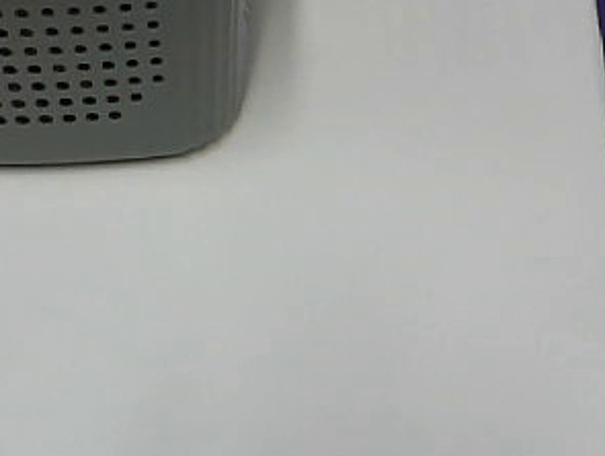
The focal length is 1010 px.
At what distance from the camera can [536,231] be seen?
1.524 ft

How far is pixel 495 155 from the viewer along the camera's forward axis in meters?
0.494

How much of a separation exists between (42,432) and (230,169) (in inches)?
6.11

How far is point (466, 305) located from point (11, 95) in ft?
0.703

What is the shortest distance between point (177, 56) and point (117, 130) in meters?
0.052

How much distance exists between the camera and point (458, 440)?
0.396 m

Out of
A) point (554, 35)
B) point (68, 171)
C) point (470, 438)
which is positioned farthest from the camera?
point (554, 35)

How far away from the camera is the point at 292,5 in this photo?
1.835ft

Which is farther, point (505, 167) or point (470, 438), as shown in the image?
point (505, 167)

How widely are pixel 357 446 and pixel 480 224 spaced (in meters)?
0.128

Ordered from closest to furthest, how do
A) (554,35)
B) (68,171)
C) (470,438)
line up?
(470,438), (68,171), (554,35)

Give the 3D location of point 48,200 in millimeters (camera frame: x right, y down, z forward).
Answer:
(-117, -13, 463)

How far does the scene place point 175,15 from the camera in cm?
40.4

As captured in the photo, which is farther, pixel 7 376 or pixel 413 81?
pixel 413 81

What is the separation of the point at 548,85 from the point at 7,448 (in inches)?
12.61

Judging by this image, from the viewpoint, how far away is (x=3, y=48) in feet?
1.332

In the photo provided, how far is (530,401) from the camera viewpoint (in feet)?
1.339

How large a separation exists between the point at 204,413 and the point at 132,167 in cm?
13.6

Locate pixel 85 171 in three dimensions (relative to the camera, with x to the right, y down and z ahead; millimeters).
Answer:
(-103, -27, 475)

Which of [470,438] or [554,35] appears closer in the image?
[470,438]

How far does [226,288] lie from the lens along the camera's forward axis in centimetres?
43.6

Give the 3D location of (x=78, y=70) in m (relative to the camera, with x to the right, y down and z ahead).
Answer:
(-0.094, -0.066, 0.420)

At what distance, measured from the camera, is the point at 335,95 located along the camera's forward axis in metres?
0.515
